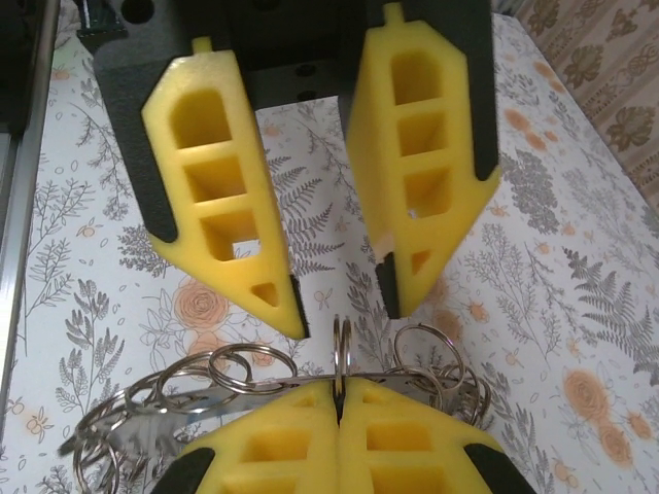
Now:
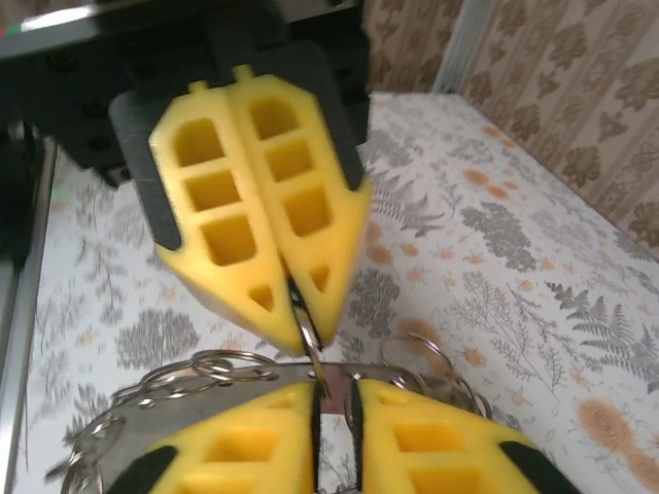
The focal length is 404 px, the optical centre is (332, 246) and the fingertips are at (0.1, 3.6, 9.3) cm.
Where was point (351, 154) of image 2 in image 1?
[488, 138]
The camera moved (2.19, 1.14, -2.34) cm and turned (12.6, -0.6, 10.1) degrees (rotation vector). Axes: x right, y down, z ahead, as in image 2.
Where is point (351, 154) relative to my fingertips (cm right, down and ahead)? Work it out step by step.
Match in image 1: (488, 138)
Lens distortion: small
Without the rotation = (488, 138) rotated by (-12.6, 0.6, -10.1) degrees = (474, 204)
Disparity in x = 474 - 351 = 123 px
Pixels from centre = 474 - 332 = 142 px
Depth = (focal length · move right - pixels from centre · move ahead) / disparity = (404 · 2.19 - 142 · (-2.34)) / 123 = (884.76 - (-332.28)) / 123 = 1217.04 / 123 = 9.9 cm
Right of the camera = (x - centre x) · depth / focal length = (351 - 332) · 9.9 / 404 = 0.5 cm
Down from the camera = (y - centre y) · depth / focal length = (154 - 246) · 9.9 / 404 = -2.3 cm
From the fingertips = (right, down, depth) - fingertips = (0.5, -2.3, 9.9) - (0.1, 3.6, 9.3) = (0.4, -5.9, 0.6) cm
Is that point where the fingertips would close? no
